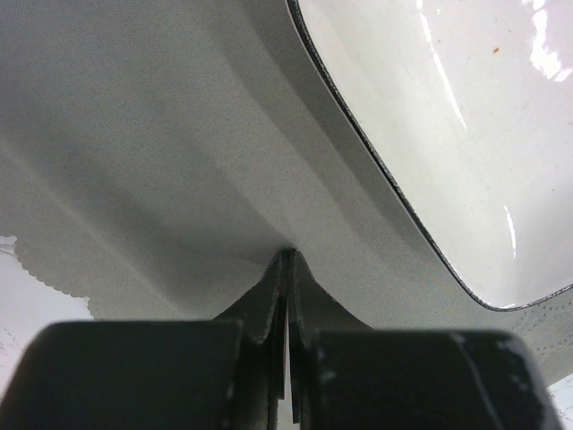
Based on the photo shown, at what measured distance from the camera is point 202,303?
15.7 centimetres

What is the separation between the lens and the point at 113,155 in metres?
0.123

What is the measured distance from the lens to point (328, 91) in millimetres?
121

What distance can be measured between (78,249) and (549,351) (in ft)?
0.801

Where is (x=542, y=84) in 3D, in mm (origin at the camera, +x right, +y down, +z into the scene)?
(86, -45, 119)

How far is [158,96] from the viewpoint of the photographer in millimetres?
116

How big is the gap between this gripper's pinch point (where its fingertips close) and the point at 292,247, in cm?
0.6

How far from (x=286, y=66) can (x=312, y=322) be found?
0.083m

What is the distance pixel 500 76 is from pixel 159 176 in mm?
123

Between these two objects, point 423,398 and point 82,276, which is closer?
point 423,398

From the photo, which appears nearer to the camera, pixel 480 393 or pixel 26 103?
pixel 480 393

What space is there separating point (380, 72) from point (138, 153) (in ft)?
0.287

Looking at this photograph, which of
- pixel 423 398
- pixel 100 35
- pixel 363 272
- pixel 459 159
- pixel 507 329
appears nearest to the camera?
pixel 423 398

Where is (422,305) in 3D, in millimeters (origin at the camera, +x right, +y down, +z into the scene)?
(64, 43, 171)

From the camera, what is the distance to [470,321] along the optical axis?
0.180 meters

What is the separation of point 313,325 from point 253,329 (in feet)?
0.042

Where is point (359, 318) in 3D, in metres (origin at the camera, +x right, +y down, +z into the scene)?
(0.033, 0.050, 0.172)

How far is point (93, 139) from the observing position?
12.0 cm

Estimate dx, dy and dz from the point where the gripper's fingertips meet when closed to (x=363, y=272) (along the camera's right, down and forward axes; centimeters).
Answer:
(3.4, 0.7, 0.9)

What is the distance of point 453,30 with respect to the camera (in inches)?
4.30

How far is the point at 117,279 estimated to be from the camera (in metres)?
0.147

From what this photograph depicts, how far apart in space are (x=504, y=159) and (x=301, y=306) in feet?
0.326

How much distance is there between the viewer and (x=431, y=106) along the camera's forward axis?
0.120 meters

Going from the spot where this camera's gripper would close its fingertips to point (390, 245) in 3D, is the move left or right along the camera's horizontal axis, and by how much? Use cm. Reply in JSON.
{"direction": "right", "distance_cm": 4.5}

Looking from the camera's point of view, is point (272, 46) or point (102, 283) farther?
point (102, 283)

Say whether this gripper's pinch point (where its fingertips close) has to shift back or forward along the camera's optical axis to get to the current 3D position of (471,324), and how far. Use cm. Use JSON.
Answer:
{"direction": "forward", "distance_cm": 3.2}

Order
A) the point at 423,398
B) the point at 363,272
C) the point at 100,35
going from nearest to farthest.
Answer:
1. the point at 423,398
2. the point at 100,35
3. the point at 363,272
